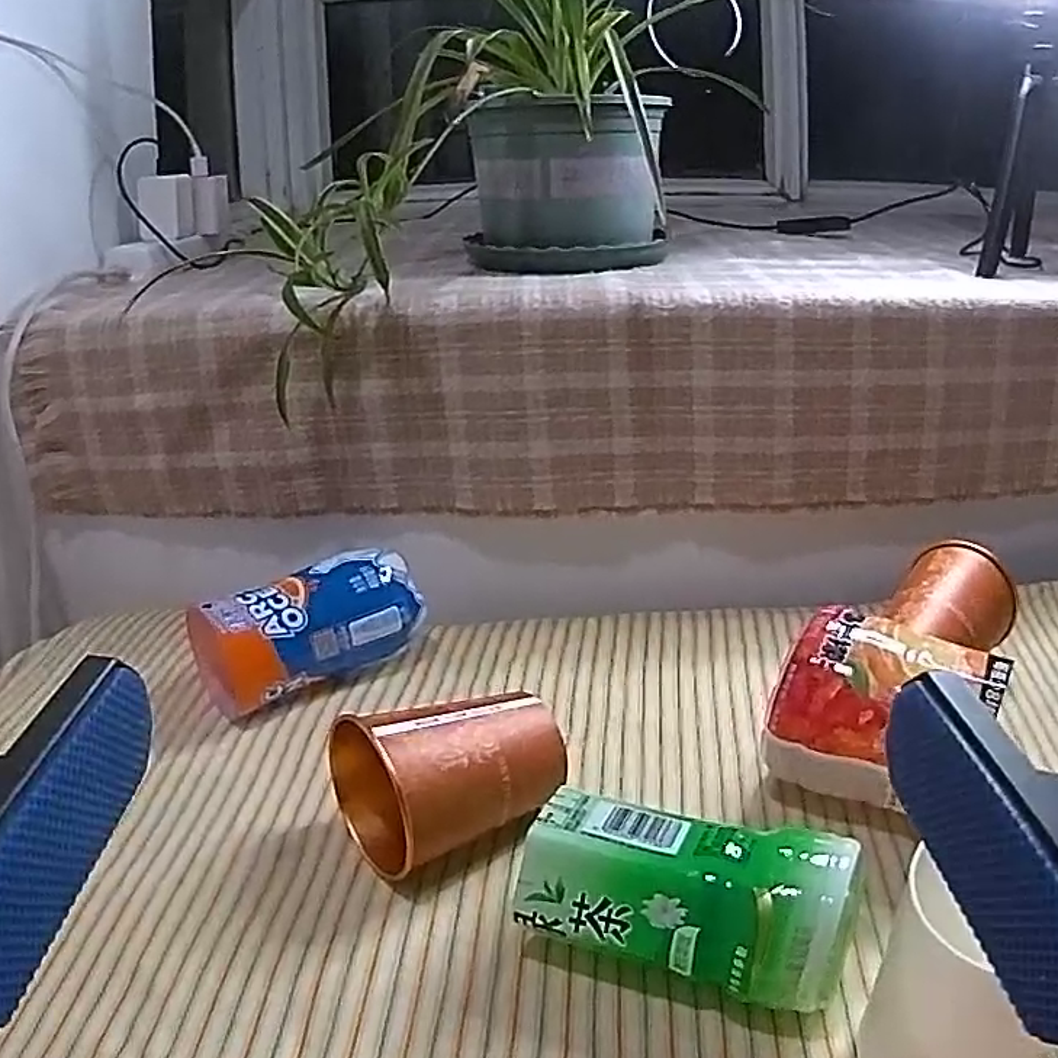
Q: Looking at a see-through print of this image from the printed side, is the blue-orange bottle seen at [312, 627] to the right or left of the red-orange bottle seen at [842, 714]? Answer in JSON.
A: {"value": "left"}
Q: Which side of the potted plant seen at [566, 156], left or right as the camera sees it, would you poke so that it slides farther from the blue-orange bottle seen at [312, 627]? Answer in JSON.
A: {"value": "left"}
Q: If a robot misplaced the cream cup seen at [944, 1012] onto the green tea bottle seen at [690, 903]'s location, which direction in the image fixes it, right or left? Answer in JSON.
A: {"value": "right"}
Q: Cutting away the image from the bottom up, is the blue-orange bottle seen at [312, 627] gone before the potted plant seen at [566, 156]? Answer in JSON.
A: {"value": "yes"}
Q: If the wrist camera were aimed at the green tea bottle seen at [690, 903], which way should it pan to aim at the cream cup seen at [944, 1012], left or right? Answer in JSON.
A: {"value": "right"}
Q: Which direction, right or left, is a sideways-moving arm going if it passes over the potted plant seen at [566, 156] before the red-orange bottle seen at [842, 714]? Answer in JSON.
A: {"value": "right"}
